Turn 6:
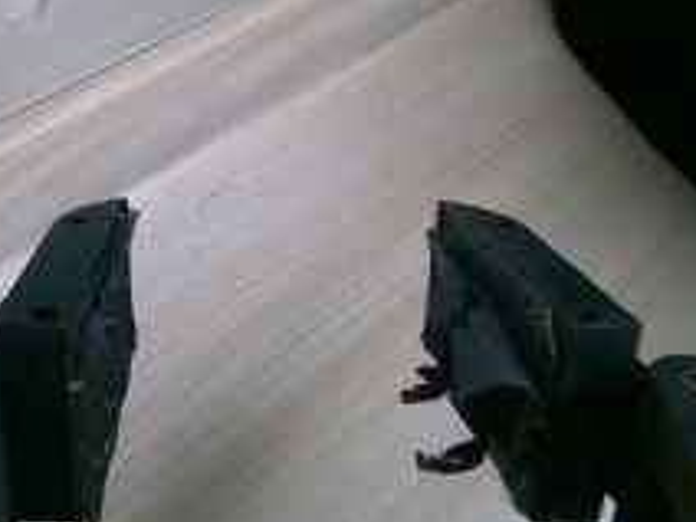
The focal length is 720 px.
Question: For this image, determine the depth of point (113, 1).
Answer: Looks like 0.150 m.

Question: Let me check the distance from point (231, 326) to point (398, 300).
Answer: Close to 0.039 m.

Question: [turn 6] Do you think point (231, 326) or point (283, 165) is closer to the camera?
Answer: Point (231, 326).

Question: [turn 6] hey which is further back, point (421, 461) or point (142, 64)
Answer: point (142, 64)

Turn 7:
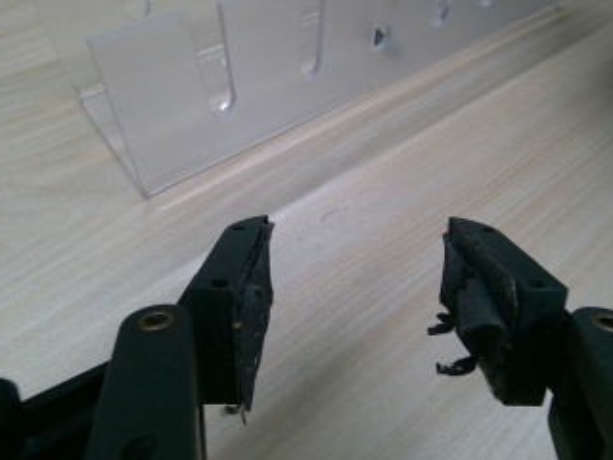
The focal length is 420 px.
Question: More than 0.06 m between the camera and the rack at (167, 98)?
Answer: yes

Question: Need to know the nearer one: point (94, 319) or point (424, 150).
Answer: It's point (94, 319).

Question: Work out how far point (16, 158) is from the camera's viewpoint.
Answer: 0.168 m or so.

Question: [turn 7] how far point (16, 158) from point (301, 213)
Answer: About 0.115 m apart.

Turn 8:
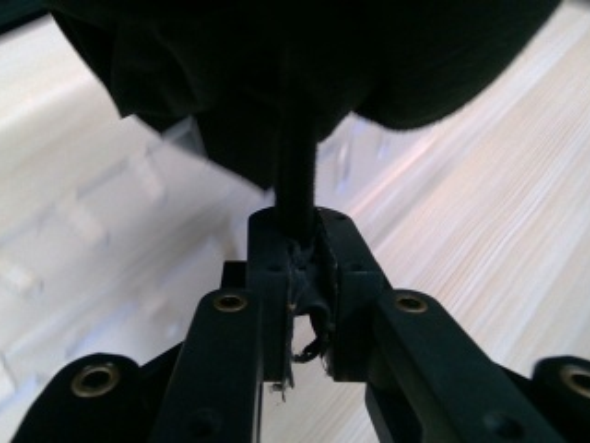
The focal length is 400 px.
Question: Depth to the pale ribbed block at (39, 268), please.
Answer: The depth is 0.187 m.

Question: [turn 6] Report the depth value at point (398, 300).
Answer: Estimated at 0.164 m.

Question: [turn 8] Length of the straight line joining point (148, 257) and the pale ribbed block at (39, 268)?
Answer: Approximately 0.061 m.

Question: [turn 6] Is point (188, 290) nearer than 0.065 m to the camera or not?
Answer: no

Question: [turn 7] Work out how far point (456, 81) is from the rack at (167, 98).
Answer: Around 0.159 m.

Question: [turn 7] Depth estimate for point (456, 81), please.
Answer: I'd say 0.221 m.

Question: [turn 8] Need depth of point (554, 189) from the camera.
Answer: It's 0.277 m away.

